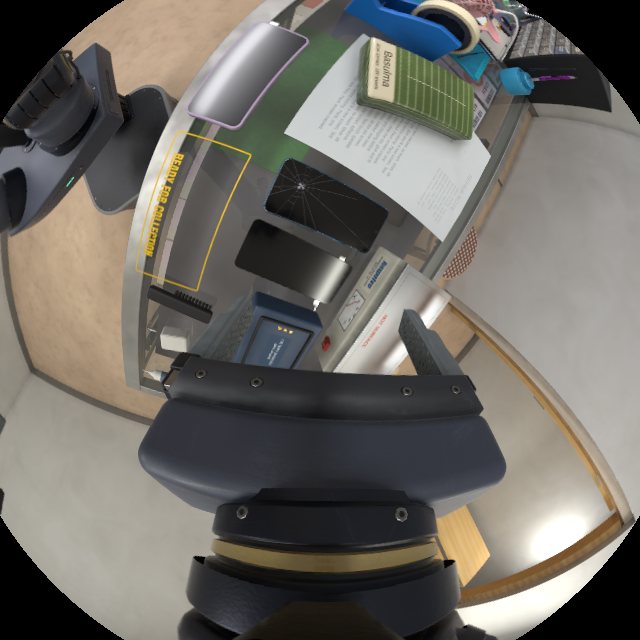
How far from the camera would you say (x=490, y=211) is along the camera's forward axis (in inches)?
48.11

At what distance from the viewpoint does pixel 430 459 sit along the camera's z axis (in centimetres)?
4.7

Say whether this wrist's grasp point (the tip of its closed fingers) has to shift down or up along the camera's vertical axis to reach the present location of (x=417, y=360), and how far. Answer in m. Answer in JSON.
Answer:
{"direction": "down", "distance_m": 0.029}

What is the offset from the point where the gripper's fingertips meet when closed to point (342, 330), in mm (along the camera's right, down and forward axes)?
(27, 20, 163)

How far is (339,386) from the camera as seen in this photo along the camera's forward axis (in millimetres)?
72

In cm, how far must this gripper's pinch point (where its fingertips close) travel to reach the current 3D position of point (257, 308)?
13.4

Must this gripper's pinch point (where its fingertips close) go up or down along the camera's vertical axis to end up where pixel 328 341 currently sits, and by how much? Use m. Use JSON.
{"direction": "down", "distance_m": 0.037}

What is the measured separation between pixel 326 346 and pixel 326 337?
0.055 feet

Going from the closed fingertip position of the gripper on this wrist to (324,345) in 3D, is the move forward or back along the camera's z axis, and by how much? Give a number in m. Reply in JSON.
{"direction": "forward", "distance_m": 0.176}

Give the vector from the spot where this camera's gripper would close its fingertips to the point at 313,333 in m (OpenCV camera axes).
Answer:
(-0.014, 0.023, 0.140)

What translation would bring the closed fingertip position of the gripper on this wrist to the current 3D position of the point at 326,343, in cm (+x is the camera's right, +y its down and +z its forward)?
(0.4, 3.9, 17.3)

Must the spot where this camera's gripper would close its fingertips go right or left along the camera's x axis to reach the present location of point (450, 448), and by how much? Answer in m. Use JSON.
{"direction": "right", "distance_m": 0.031}

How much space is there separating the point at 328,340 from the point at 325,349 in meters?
0.014

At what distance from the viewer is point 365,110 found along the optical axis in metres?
0.196

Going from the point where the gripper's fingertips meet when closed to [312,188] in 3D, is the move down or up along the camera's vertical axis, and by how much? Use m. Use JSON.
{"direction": "up", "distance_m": 0.154}

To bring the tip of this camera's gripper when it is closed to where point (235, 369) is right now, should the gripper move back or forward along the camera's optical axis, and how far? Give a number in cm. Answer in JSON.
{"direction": "back", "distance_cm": 9.0}

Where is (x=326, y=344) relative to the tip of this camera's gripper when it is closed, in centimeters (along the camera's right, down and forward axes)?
(0.4, 4.1, 17.3)

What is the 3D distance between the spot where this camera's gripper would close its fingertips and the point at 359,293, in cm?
16.3

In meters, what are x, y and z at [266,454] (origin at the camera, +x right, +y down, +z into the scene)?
(-0.013, 0.033, 0.048)
